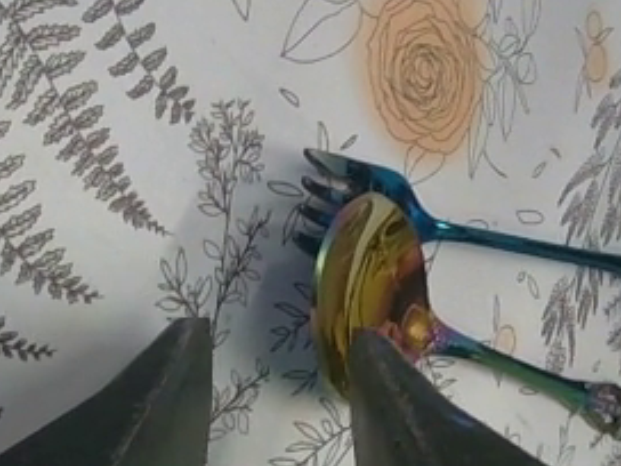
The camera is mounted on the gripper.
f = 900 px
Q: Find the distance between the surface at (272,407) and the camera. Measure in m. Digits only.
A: 0.186
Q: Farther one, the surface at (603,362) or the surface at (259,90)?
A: surface at (603,362)
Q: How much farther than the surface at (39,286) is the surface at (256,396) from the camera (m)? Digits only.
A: 0.033
